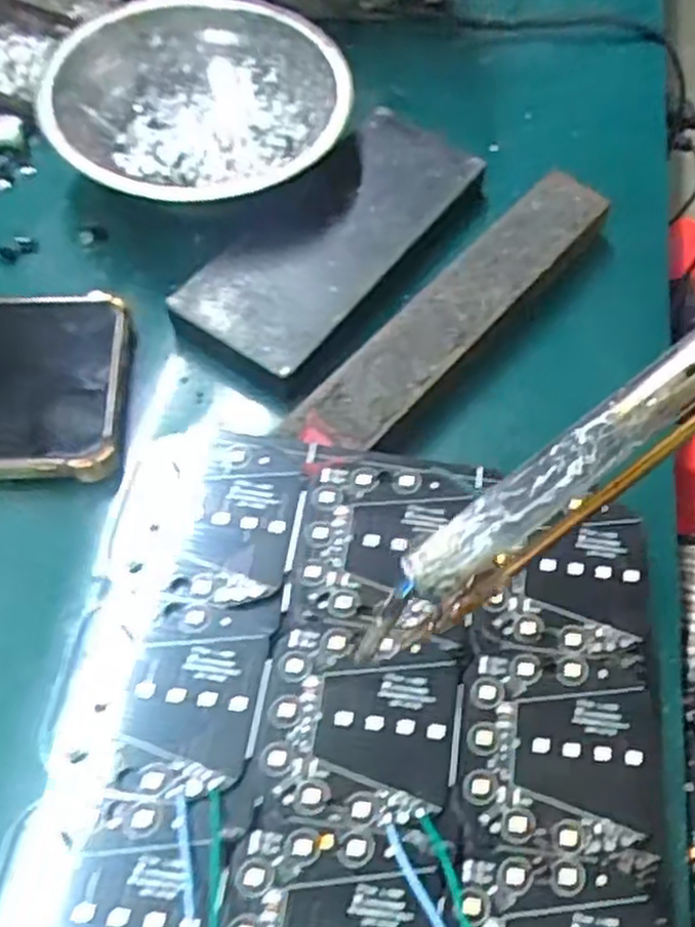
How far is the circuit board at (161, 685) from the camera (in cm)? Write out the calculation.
Edge pixels: (47, 783), (277, 598)
Actual span ≈ 8.0 cm
Span in the image = √((277 - 47)² + (783 - 598)²) = 295 px
Focal length ≈ 780 px
Distance from the camera = focal length × actual span / span in the image = 780 × 8.0 / 295 = 21.2 cm
